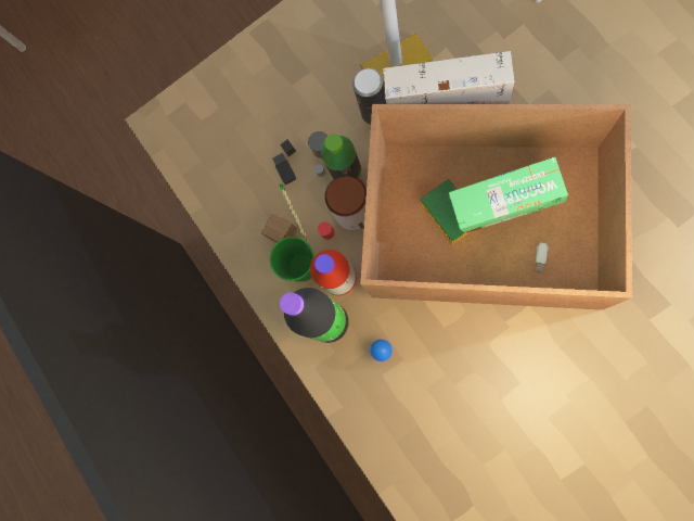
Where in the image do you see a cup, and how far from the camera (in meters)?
(292, 259), 1.175 meters

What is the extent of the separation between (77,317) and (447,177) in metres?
0.685

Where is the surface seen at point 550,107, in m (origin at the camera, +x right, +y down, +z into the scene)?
(0.319, -0.239, 0.986)

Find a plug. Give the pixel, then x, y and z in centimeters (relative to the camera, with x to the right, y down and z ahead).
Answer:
(284, 168), at (-12.0, -17.7, 120.2)

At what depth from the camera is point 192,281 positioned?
1.791 meters

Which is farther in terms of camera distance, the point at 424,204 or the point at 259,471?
the point at 259,471

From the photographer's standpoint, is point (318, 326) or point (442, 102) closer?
point (318, 326)

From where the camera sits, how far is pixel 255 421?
145.7 centimetres

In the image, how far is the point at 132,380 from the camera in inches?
40.14

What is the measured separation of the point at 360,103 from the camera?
1.119 meters

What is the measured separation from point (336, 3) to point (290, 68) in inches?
6.46

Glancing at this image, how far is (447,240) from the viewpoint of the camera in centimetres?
114.0

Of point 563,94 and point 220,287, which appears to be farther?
point 220,287

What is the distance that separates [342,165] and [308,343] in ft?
1.078

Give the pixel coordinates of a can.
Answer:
[369, 91]

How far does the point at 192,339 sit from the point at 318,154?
552 mm

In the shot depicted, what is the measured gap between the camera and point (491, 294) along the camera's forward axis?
0.989 meters

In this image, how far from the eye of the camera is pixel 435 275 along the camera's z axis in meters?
1.132

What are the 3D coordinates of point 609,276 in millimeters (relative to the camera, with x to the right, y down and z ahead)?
(424, 25, 1014)

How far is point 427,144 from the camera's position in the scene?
1.172m

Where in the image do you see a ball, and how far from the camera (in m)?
(381, 350), 1.085 m
